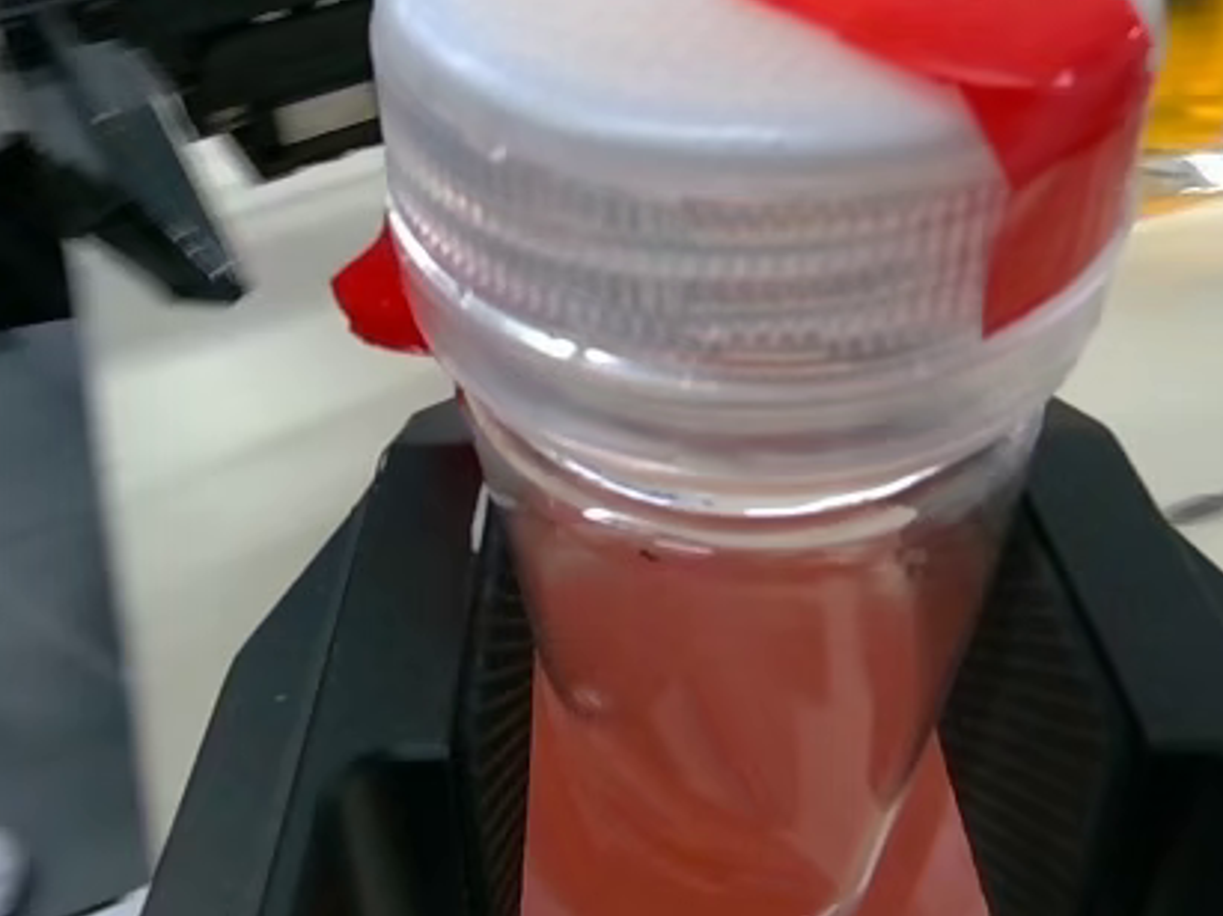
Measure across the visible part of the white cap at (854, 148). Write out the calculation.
Real size ~ 3.7 cm
Endpoints: (388, 148), (1132, 148)
Apparent size = 1132 - 388 = 744 px
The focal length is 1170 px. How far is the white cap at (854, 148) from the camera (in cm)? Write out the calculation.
Depth = focal length * real size / apparent size = 1170 * 3.7 / 744 = 5.8 cm
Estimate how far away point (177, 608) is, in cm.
27.6
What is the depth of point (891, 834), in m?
0.083
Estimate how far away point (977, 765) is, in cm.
7.4
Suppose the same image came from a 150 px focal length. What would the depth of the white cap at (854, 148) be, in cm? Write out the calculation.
Depth = focal length * real size / apparent size = 150 * 3.7 / 744 = 0.7 cm
